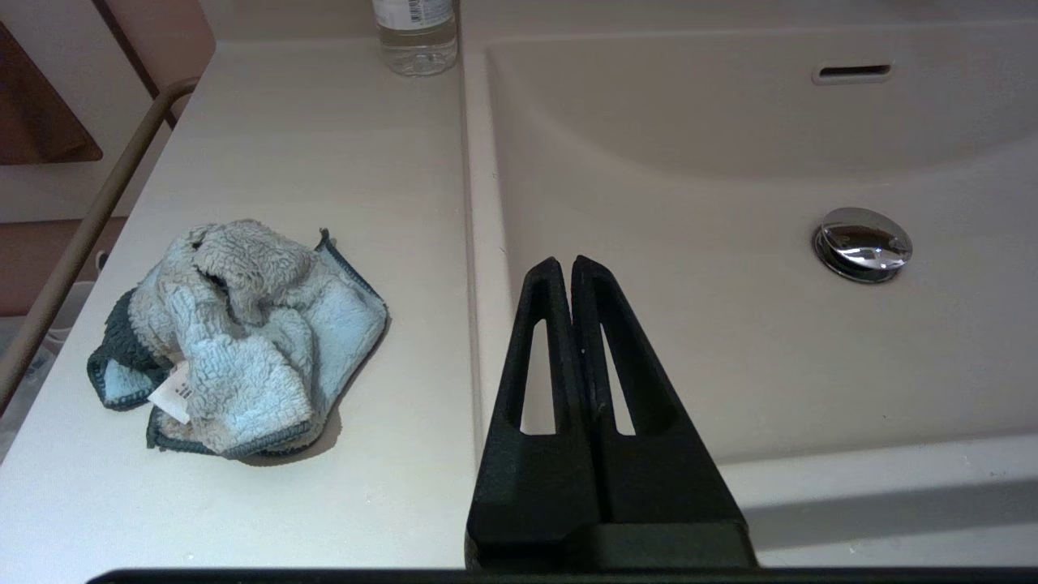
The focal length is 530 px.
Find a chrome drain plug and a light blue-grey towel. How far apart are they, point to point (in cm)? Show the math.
Chrome drain plug: at (862, 243), depth ≈ 38.5 cm
Light blue-grey towel: at (235, 337), depth ≈ 23.5 cm
Offset across the image ≈ 38.4 cm
Depth offset = 38.5 - 23.5 = 15.0 cm
Total distance = sqrt(offset across the image^2 + depth offset^2) = sqrt(38.4^2 + 15.0^2) = 41.2 cm
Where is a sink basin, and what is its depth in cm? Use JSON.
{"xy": [690, 325], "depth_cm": 33.8}
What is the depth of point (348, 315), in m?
0.282
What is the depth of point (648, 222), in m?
0.410
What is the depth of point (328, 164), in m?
0.388
